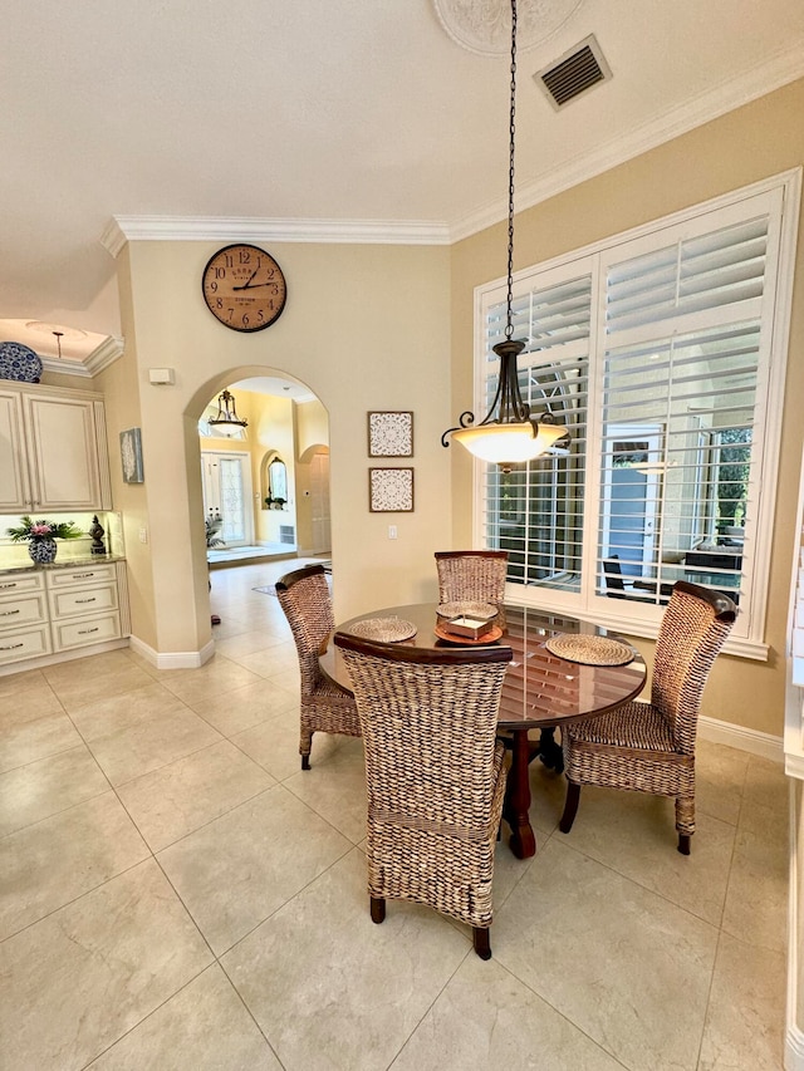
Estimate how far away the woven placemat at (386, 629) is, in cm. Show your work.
Endpoints: (348, 629), (416, 629)
True span ≈ 32.7 cm
Apparent span = 416 - 348 = 68 px
Focal length ≈ 440 px
Distance = focal length × true span / apparent span = 440 × 32.7 / 68 = 211.6 cm
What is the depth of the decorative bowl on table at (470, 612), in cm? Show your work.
Endpoints: (436, 611), (498, 612)
True span ≈ 32.9 cm
Apparent span = √((498 - 436)² + (612 - 611)²) = 62 px
Distance = focal length × true span / apparent span = 440 × 32.9 / 62 = 233.5 cm
